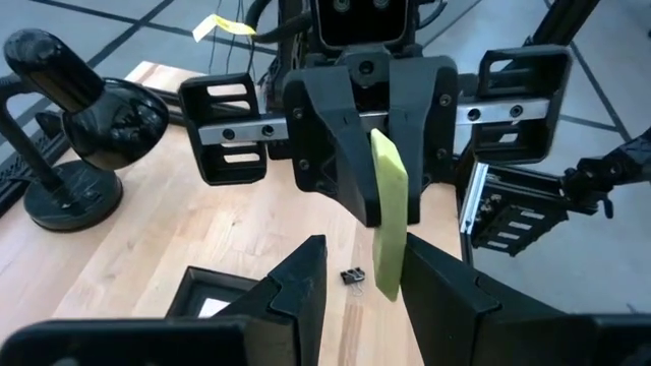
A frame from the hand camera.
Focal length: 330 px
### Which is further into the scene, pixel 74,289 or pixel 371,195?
Pixel 74,289 is the farther one.

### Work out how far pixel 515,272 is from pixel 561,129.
I'd say 137.8 cm.

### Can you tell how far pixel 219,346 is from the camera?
The depth is 3.5 cm.

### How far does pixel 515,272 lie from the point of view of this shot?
153.4 cm, roughly.

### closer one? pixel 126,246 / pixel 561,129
Closer: pixel 126,246

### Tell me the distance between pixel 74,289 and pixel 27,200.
It's about 16.2 cm.

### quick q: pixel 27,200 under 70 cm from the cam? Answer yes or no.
Yes

